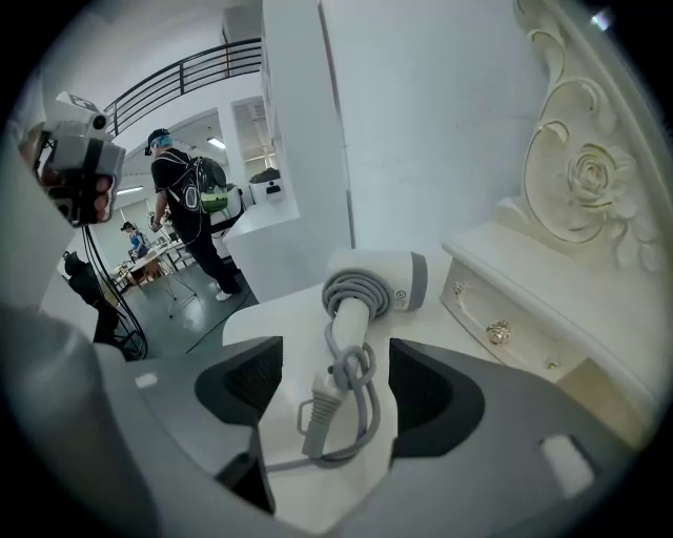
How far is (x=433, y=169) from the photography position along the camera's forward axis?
0.955 feet

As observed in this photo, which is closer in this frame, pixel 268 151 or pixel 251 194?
pixel 251 194

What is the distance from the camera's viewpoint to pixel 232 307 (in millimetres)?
1441

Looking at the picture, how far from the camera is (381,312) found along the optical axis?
0.169 m

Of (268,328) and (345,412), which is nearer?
(345,412)

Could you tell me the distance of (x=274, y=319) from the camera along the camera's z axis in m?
0.210

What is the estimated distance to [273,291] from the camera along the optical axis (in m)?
0.830

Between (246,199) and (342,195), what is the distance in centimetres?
193.3

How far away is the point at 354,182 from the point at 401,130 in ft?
1.083

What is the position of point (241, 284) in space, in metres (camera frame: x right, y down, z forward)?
(-1.170, 0.207, 1.753)

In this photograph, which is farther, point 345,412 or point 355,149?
point 355,149

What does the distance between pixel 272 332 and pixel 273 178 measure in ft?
6.610

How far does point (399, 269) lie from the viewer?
0.163 meters

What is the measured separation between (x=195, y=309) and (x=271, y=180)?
70.98 inches

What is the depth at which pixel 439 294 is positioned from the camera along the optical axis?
7.97 inches

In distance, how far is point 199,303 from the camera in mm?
1557

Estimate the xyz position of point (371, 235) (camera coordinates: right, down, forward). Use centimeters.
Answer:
(14.5, -13.3, 65.8)

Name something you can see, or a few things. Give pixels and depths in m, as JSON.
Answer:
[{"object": "hair dryer", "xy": [373, 285], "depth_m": 0.162}]
